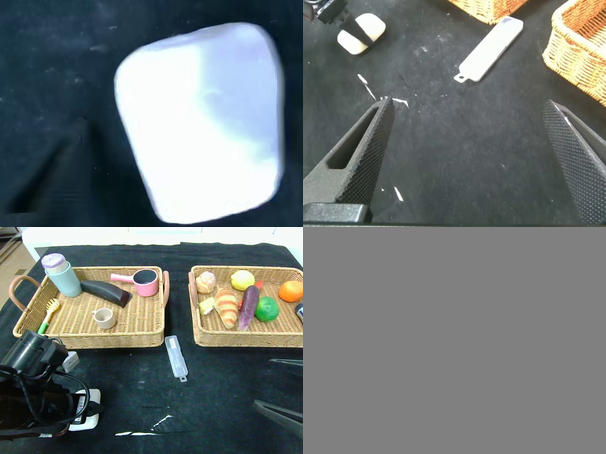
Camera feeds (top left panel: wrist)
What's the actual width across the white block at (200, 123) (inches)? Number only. 2.5
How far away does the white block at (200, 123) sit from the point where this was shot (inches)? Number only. 4.1
